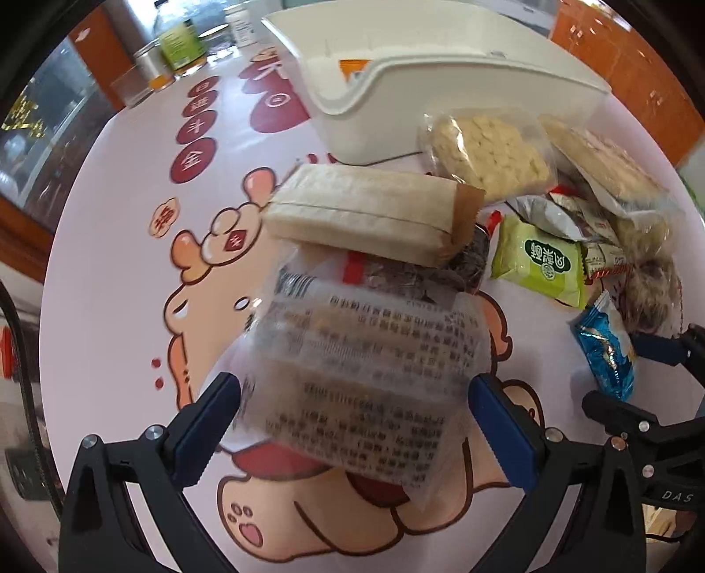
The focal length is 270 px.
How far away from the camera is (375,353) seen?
98 mm

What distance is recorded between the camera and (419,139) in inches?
6.16

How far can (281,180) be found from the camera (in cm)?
18.2

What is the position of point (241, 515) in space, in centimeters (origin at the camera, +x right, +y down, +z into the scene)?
(-6.7, 13.3, 11.6)

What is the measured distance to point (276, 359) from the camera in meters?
0.102

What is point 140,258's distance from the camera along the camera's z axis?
0.575ft

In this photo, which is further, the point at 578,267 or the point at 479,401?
the point at 578,267

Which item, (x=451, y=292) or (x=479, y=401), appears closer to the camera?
(x=479, y=401)

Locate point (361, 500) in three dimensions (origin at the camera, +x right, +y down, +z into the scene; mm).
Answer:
(6, 110, 117)

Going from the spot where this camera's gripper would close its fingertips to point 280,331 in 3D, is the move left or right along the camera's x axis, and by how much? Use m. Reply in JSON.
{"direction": "left", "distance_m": 0.028}

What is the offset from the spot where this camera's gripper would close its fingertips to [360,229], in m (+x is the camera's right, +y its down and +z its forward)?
(0.005, -0.070, 0.004)

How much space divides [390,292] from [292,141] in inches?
6.08

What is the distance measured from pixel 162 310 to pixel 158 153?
0.668 feet

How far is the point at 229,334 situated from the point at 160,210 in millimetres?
145

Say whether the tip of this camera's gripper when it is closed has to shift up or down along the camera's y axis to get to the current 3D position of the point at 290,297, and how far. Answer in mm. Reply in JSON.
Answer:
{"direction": "up", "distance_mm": 35}

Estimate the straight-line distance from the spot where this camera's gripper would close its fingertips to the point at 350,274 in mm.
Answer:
52

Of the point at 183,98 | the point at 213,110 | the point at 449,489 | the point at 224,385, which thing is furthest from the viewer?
the point at 183,98

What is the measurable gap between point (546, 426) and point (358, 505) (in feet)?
0.392

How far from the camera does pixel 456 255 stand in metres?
0.128

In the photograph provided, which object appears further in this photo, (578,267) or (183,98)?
(183,98)

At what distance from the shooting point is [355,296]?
11.0 cm

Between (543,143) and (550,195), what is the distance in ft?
0.138

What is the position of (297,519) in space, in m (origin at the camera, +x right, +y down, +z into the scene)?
(-0.031, 0.127, 0.115)

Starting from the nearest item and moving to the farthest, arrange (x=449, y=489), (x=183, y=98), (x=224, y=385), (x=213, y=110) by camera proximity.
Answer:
(x=224, y=385), (x=449, y=489), (x=213, y=110), (x=183, y=98)

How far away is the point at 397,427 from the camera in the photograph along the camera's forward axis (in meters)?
0.090

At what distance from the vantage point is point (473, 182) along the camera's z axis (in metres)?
0.140

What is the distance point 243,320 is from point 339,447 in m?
0.095
